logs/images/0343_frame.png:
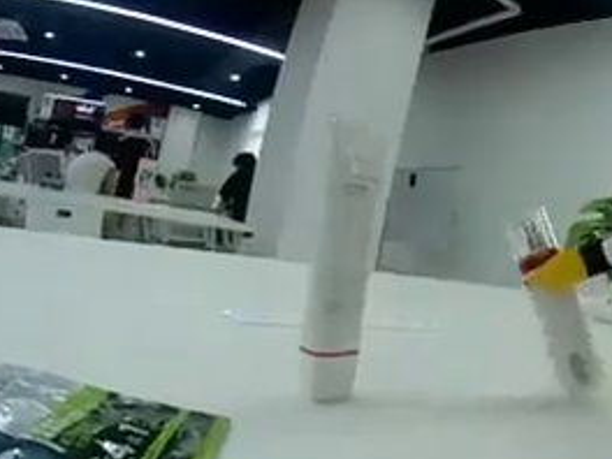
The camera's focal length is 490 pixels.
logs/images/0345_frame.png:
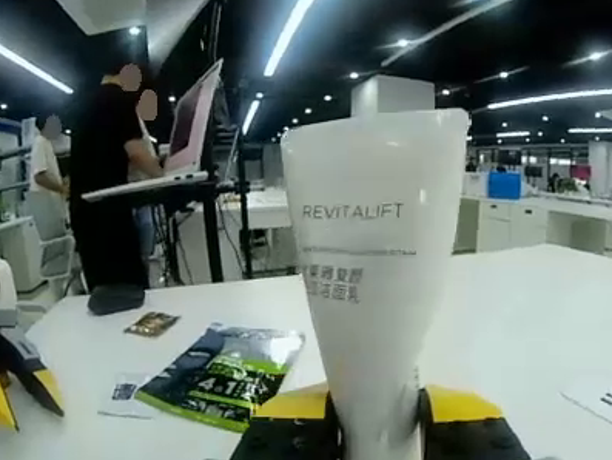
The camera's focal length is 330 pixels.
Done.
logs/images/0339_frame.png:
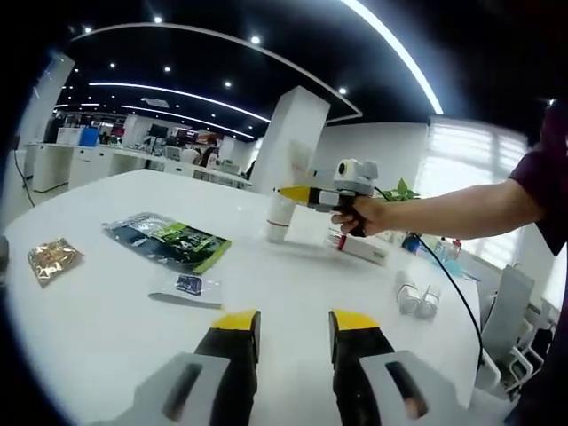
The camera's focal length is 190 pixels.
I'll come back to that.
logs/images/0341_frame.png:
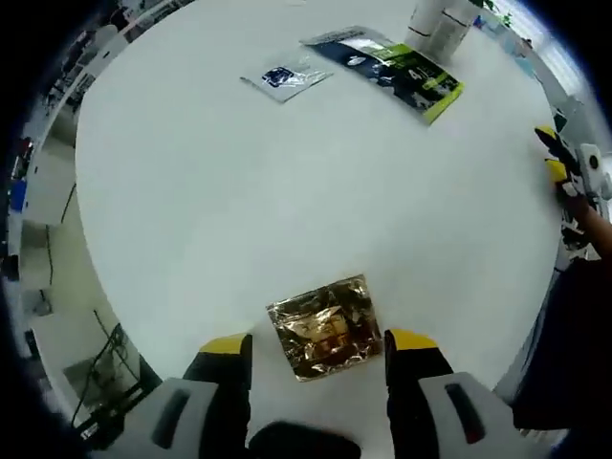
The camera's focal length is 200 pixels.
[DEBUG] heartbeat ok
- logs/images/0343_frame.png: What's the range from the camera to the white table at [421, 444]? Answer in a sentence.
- The image puts the white table at [421, 444] at a depth of 0.25 meters.
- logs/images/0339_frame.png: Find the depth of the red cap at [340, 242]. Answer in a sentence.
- The image puts the red cap at [340, 242] at a depth of 0.42 meters.
